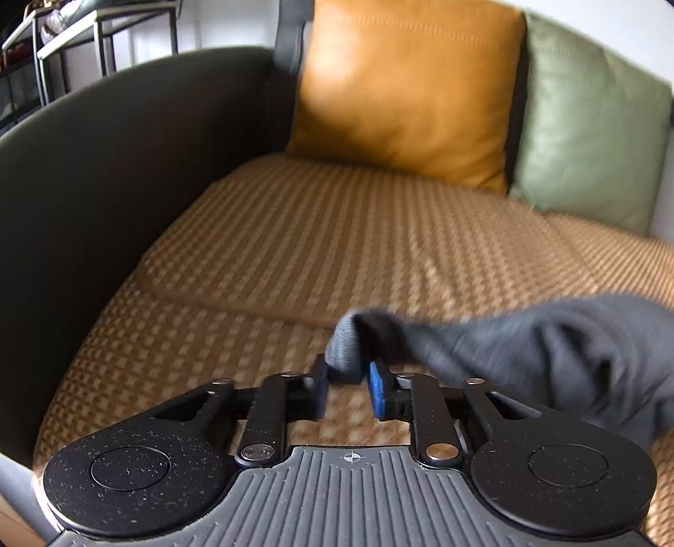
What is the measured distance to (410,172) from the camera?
1.728 ft

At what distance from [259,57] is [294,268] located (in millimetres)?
547

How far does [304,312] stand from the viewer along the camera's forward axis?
0.28 metres

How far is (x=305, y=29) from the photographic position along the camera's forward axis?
1.624 ft

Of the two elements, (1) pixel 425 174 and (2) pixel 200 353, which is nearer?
(2) pixel 200 353

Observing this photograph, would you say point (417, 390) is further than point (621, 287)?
No

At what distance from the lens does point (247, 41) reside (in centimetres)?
61.6

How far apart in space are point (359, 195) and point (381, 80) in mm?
208

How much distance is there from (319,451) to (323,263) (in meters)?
0.27

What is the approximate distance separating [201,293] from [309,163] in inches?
13.85

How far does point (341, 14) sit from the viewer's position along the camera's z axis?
0.40 meters

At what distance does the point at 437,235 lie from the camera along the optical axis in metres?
0.38

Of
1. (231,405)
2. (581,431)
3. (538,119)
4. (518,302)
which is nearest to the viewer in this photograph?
(581,431)

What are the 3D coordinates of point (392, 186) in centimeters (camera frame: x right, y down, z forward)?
(6.8, -15.5, 48.5)

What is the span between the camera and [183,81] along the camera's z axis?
1.243 feet

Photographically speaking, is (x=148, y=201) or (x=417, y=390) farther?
(x=148, y=201)

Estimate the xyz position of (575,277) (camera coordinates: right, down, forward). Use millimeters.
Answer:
(301, -9, 348)

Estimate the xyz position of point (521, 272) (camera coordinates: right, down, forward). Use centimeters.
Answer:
(20.5, -1.5, 34.3)

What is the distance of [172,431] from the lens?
0.06m

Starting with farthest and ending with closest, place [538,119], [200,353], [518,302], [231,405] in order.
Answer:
1. [538,119]
2. [518,302]
3. [200,353]
4. [231,405]

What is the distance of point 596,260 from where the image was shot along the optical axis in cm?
38.9

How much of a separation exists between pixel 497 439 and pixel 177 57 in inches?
24.33

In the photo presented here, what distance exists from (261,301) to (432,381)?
216mm
